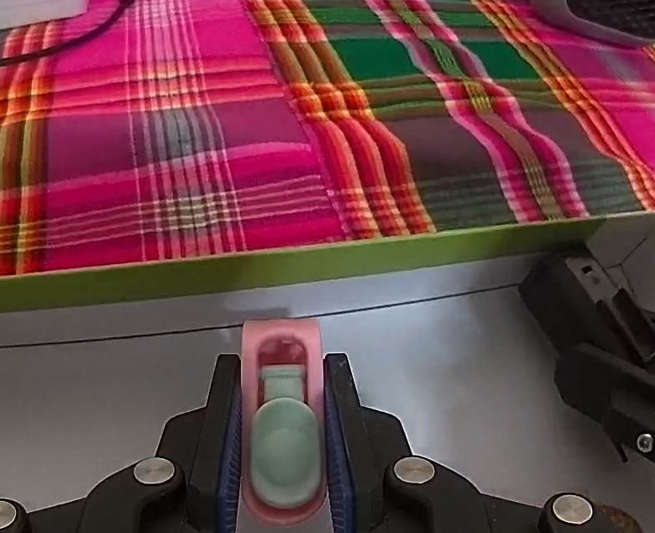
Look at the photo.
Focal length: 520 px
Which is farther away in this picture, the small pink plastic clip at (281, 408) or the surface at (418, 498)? the small pink plastic clip at (281, 408)
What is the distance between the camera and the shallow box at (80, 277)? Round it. about 11 centimeters
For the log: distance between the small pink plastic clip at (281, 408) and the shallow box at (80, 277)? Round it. about 5 centimeters
